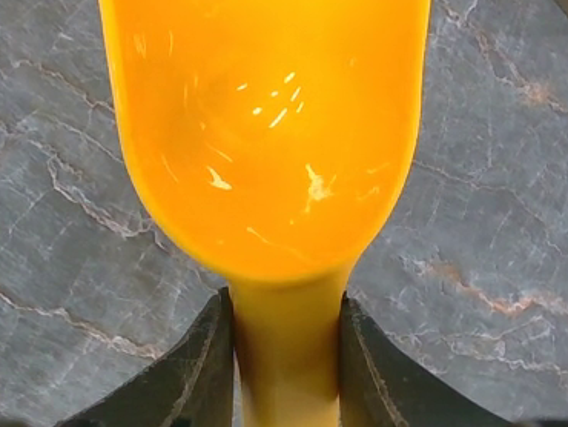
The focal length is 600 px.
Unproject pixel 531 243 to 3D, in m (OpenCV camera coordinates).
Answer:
(0.133, 0.016, 0.317)

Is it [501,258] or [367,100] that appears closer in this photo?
[367,100]

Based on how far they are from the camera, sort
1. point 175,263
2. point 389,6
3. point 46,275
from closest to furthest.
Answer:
point 389,6, point 46,275, point 175,263

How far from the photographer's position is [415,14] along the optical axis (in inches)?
4.47

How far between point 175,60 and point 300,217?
0.04 metres

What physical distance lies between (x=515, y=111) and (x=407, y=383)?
0.23 m

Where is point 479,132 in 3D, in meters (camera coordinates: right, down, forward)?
(0.093, -0.038, 0.284)

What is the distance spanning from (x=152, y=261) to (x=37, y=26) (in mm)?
88

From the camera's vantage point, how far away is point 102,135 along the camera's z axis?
0.20 meters

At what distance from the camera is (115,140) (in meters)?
0.21

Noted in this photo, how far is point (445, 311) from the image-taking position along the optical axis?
0.976 ft

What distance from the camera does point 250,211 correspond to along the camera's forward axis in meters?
0.12

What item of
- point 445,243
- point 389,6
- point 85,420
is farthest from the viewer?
point 445,243

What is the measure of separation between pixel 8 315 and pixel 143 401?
138mm

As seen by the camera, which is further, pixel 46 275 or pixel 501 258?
pixel 501 258

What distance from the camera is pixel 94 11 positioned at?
0.643 ft

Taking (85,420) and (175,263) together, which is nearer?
(85,420)

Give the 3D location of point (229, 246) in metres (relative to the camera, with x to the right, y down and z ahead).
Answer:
(-0.011, 0.006, 0.118)

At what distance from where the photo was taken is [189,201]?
11.6cm

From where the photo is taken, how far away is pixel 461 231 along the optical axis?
29.1 centimetres

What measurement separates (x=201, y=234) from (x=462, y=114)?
0.637ft

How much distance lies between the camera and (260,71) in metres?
0.11
